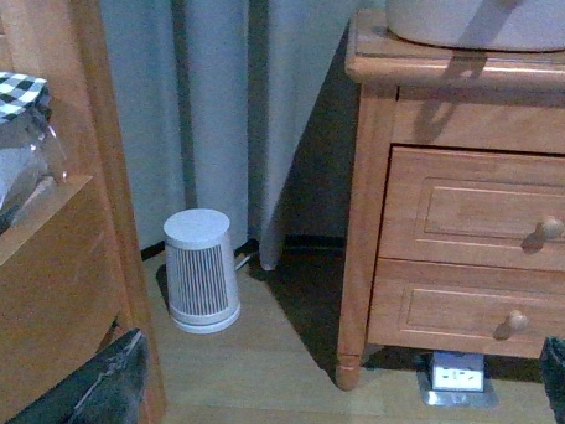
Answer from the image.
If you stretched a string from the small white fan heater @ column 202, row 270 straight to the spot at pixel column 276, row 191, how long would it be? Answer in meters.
Just about 0.189 meters.
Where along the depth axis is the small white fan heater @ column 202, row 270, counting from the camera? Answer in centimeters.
The camera is 83.0 centimeters from the small white fan heater @ column 202, row 270.
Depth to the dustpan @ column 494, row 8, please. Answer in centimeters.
It's about 49.1 centimeters away.
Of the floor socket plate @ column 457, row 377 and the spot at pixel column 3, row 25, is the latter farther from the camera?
no
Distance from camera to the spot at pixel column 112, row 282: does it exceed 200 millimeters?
yes
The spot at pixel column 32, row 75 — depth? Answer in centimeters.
The depth is 42.3 centimeters.
